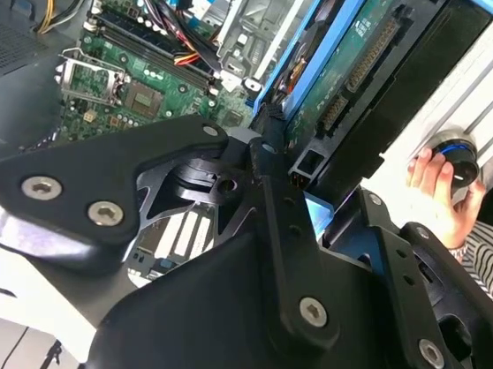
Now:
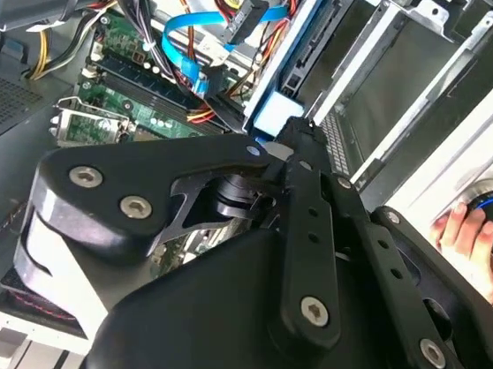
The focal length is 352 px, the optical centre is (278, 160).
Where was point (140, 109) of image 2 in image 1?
[135, 61]
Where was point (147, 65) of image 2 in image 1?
[140, 20]
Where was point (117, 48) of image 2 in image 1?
[115, 4]
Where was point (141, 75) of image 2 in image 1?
[135, 28]
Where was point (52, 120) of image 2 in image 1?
[57, 68]
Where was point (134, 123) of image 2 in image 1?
[129, 75]
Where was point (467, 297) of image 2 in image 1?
on the gripper
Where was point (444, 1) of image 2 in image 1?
out of view
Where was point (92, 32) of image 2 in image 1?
out of view
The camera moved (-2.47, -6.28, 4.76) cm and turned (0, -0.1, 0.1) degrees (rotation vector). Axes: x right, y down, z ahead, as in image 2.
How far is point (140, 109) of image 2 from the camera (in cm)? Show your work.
Match in image 1: (135, 61)
Lens distortion: small
With the camera's turn undone = (135, 61) rotated by (0, 0.1, -0.1) degrees = (136, 61)
Parallax in y = 61 - 109 = -48 px
Pixels from centre = 61 - 160 = -99 px
Depth = (focal length · move down - pixels from centre · move ahead) / parallax = (352 · (-6.28) - (-99) · 4.76) / (-48) = (-2210.56 - (-471.24)) / (-48) = -1739.32 / (-48) = 36.2 cm
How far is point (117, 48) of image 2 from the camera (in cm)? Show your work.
Match in image 1: (115, 4)
Lens distortion: small
With the camera's turn undone = (115, 4) rotated by (0, 0.1, -0.1) degrees = (115, 4)
Parallax in y = 4 - 48 = -44 px
Pixels from centre = 4 - 160 = -156 px
Depth = (focal length · move down - pixels from centre · move ahead) / parallax = (352 · (-6.28) - (-156) · 4.76) / (-44) = (-2210.56 - (-742.56)) / (-44) = -1468 / (-44) = 33.4 cm
